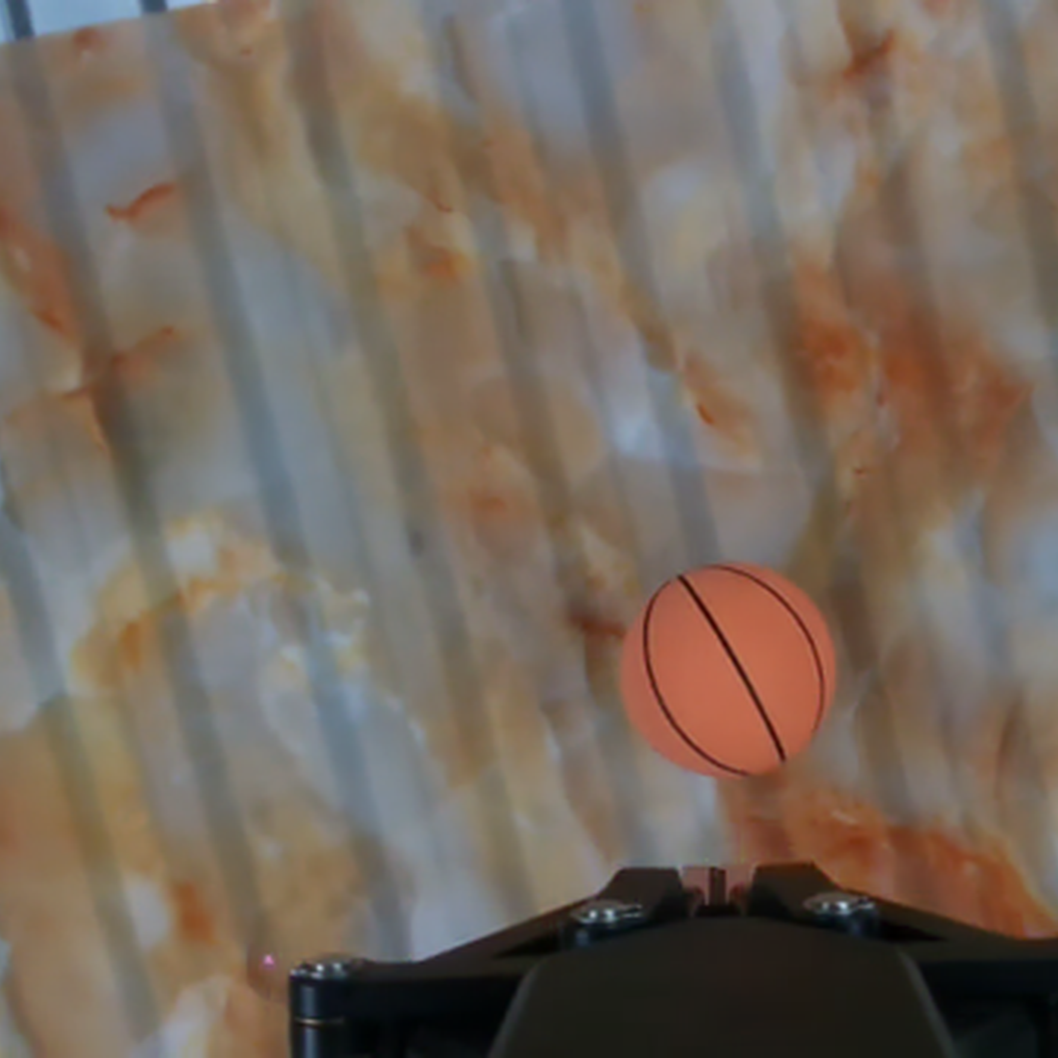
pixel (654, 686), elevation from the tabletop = 5 cm
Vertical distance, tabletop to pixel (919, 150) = 0 cm
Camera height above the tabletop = 40 cm
